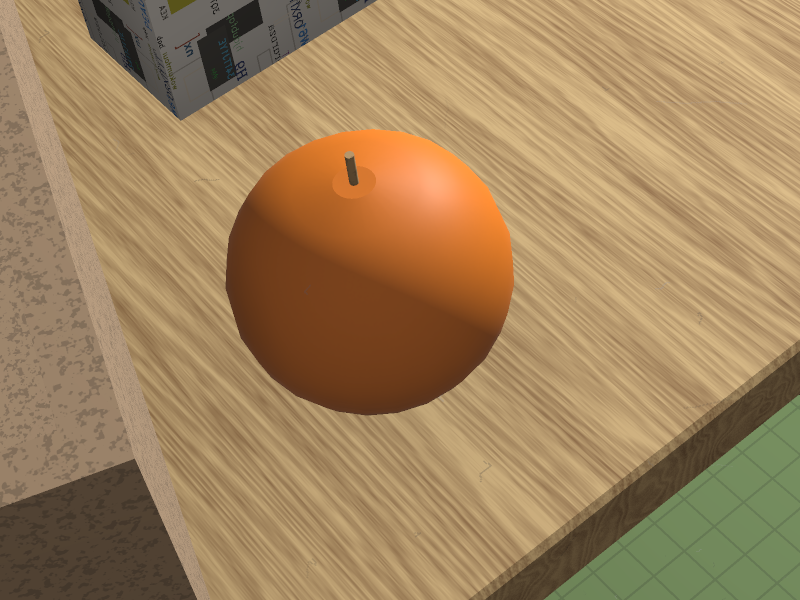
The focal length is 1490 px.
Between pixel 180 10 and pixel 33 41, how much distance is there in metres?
0.089

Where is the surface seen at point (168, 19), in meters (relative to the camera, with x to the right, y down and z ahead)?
(-0.074, -0.089, 0.475)

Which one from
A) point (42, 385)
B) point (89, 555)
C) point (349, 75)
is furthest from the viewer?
point (349, 75)

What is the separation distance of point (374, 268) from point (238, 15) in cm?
15.7

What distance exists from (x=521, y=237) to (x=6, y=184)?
0.182 metres

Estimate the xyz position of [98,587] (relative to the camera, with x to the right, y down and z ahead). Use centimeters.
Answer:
(-6.2, 5.9, 30.7)

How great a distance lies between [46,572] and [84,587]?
0.012m

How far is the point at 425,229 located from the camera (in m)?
0.376

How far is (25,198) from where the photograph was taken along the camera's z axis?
0.324 metres

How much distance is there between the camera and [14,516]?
0.279 metres

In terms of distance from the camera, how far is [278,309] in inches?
14.97

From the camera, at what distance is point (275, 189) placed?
0.390 meters

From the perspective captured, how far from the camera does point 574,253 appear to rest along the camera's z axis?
0.454 metres

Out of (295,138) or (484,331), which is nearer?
(484,331)

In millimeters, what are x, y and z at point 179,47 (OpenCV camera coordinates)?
(-72, -82, 485)

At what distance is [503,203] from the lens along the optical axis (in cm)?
47.0

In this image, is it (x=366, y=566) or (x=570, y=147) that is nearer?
(x=366, y=566)

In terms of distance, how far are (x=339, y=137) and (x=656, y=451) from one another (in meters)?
0.122

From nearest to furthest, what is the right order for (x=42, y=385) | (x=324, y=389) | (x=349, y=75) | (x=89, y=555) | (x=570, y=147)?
(x=89, y=555) < (x=324, y=389) < (x=42, y=385) < (x=570, y=147) < (x=349, y=75)

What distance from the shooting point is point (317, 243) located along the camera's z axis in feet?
1.231

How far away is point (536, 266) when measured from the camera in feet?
1.485

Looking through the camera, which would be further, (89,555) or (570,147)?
(570,147)

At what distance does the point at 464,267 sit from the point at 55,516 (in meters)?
0.136
